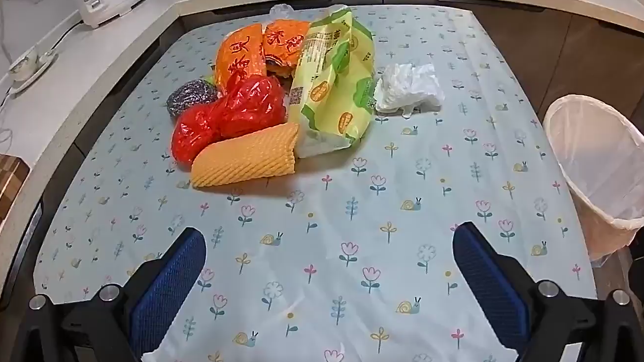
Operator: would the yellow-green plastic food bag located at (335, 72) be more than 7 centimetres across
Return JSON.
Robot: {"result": true}
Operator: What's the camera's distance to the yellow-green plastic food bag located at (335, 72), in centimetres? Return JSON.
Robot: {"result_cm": 29.0}
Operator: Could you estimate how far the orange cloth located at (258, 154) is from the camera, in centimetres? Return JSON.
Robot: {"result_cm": 28.5}
